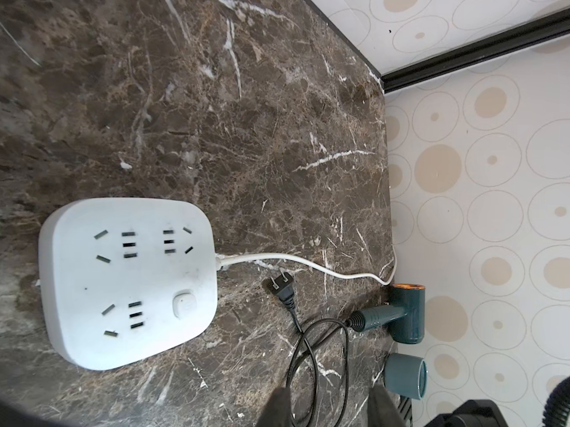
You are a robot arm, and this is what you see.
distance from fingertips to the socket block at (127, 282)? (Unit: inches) 5.9 inches
